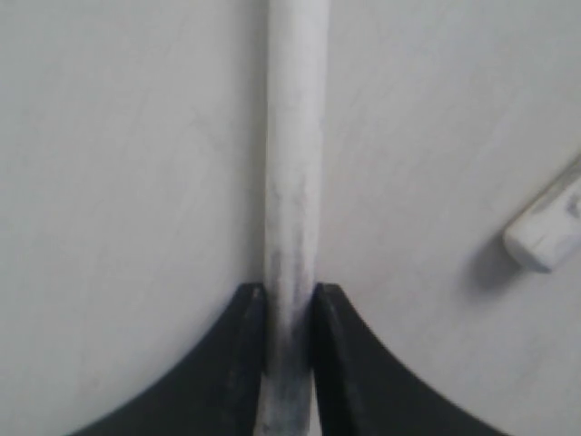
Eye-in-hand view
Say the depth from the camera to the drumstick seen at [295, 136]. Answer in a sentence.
From the look of it, the drumstick seen at [295, 136] is 113 millimeters from the camera.
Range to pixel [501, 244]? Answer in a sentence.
From where the picture was taken, pixel [501, 244] is about 124 millimeters away.
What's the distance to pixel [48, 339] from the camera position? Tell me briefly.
Pixel [48, 339] has a depth from the camera of 131 millimeters.
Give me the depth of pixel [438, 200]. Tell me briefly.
The depth of pixel [438, 200] is 122 millimeters.
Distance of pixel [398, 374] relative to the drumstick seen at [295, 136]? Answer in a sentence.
distance from the drumstick seen at [295, 136] to pixel [398, 374] is roughly 61 millimeters
